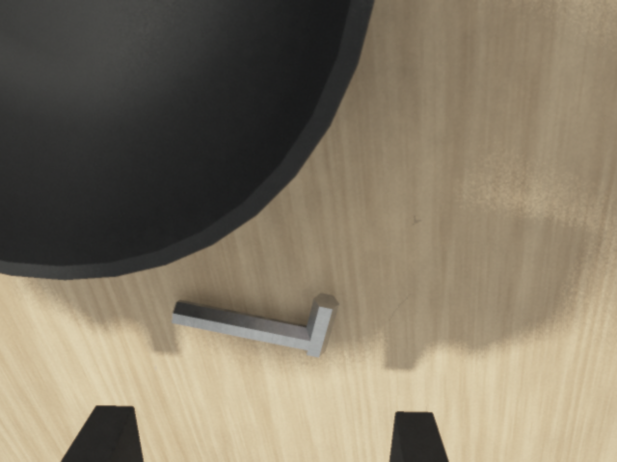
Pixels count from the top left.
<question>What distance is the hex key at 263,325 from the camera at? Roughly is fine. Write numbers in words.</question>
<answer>Thirteen centimetres</answer>
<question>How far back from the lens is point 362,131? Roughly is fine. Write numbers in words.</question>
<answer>Ten centimetres</answer>
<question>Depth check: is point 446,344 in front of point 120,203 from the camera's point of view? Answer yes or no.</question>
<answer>No</answer>
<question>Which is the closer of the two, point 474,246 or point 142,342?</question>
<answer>Point 474,246</answer>
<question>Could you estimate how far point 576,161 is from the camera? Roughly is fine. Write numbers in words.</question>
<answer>Ten centimetres</answer>
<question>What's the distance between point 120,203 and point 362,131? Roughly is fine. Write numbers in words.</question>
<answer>Five centimetres</answer>
